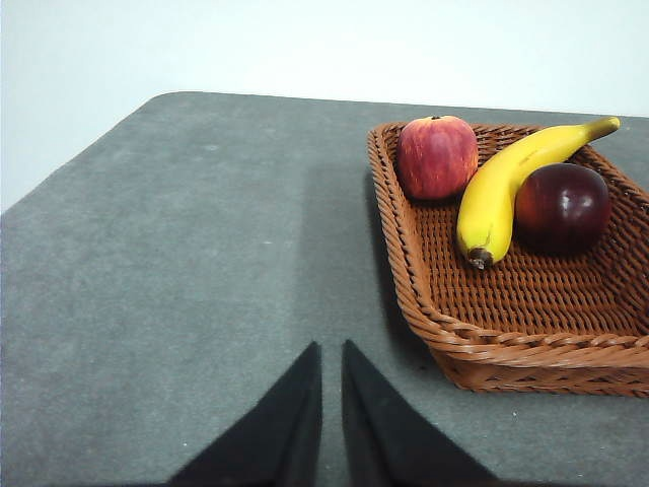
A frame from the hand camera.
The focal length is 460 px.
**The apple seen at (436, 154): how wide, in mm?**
About 66 millimeters.

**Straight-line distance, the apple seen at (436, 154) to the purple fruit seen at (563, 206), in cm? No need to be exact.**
Just about 10 centimeters.

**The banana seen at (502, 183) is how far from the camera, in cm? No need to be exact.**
I'd estimate 36 centimeters.

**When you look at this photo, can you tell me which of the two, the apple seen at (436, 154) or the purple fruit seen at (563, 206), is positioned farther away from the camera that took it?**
The apple is deeper.

